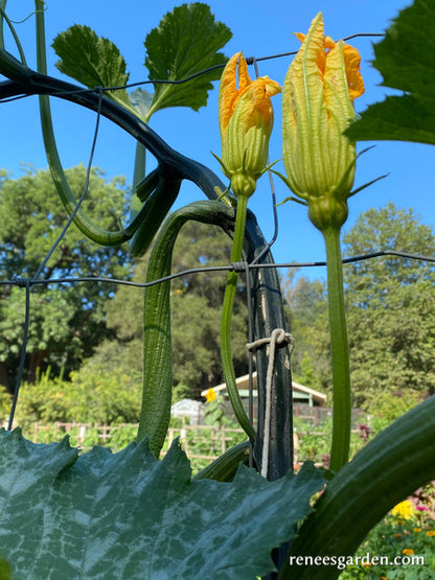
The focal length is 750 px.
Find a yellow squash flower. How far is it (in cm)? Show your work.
Pixel: (320, 123)
Endpoints: (320, 13), (320, 228)
Size in pixels = 228 − 13 = 215 px
Real size ≈ 13.0 cm
Depth = focal length × real size / size in pixels = 750 × 13.0 / 215 = 45.3 cm
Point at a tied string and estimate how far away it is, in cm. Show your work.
Pixel: (273, 344)
Endpoints: (262, 476), (275, 328)
Size in pixels = √((275 − 262)² + (476 − 328)²) = 149 px
Real size ≈ 9.1 cm
Depth = focal length × real size / size in pixels = 750 × 9.1 / 149 = 45.8 cm
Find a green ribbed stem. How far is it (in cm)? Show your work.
Pixel: (339, 351)
Endpoints: (333, 228), (341, 466)
Size in pixels = √((341 − 333)² + (466 − 228)²) = 238 px
Real size ≈ 14.3 cm
Depth = focal length × real size / size in pixels = 750 × 14.3 / 238 = 45.1 cm
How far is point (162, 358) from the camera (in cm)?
47.2
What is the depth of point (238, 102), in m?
0.461
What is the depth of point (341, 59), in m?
0.451
